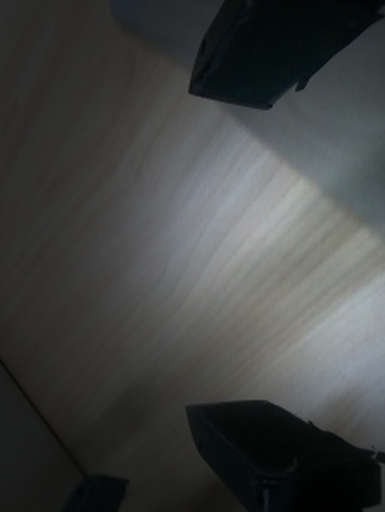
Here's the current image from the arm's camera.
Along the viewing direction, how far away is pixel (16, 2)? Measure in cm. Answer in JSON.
{"value_cm": 24.7}
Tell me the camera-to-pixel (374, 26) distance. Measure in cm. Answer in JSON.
{"value_cm": 15.6}
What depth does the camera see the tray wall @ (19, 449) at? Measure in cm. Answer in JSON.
{"value_cm": 23.6}
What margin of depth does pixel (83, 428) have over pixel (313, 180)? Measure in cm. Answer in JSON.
{"value_cm": 8.0}
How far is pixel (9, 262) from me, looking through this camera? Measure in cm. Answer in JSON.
{"value_cm": 27.1}
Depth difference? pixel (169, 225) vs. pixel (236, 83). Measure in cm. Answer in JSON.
{"value_cm": 11.6}
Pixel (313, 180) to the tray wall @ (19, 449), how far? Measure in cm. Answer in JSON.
{"value_cm": 24.3}
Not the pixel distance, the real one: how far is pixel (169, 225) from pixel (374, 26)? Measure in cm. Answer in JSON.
{"value_cm": 12.2}
